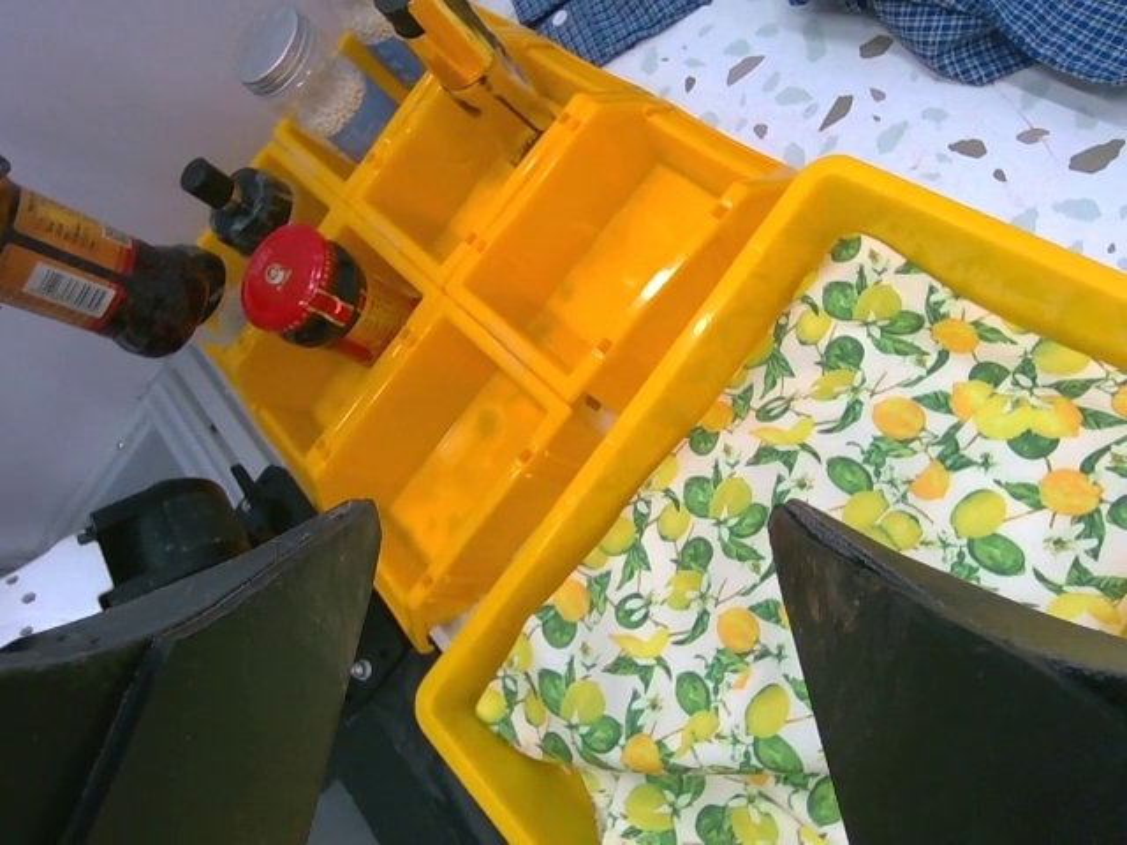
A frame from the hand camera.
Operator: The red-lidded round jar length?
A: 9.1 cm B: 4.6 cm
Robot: A: 9.1 cm
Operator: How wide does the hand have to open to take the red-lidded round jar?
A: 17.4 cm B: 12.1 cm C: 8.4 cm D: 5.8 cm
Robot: D: 5.8 cm
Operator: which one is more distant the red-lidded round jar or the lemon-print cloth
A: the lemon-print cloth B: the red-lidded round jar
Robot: B: the red-lidded round jar
